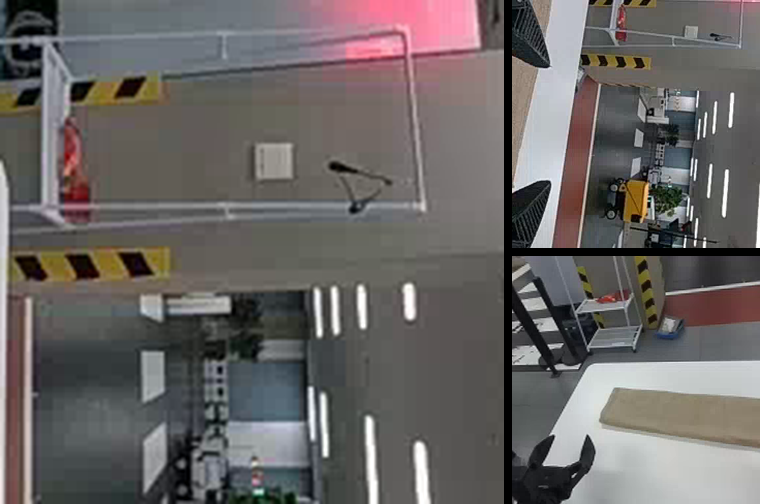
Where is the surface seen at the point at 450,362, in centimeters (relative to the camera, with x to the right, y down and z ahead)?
(156.9, 90.3, 556.2)

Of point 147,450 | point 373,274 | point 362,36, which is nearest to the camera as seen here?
point 362,36

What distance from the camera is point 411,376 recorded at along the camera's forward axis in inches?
264.09

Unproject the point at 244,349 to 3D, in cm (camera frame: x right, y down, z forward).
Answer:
(-21.7, 227.5, 1488.7)

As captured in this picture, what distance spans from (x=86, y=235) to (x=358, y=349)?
754.2 cm

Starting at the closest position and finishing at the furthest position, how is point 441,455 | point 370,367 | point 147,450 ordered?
1. point 441,455
2. point 147,450
3. point 370,367

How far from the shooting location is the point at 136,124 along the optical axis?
2227 mm

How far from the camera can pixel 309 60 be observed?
7.537 ft

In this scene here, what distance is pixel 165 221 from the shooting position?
2.064m

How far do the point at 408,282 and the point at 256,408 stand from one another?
12.393 metres

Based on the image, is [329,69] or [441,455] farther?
[441,455]

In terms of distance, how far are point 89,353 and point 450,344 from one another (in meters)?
2.962

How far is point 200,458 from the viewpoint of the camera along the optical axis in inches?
367.54

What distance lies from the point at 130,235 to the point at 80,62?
0.688m

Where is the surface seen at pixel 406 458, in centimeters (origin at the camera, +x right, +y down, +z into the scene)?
(154.9, 214.8, 694.8)

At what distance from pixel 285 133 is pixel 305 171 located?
0.151 m

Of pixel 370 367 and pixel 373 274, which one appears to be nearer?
pixel 373 274

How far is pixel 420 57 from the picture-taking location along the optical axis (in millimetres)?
2287

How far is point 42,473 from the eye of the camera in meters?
3.191

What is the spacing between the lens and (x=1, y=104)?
2221 mm

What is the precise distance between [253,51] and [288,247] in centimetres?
70.5

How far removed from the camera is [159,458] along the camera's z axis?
25.197ft

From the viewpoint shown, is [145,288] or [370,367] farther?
[370,367]
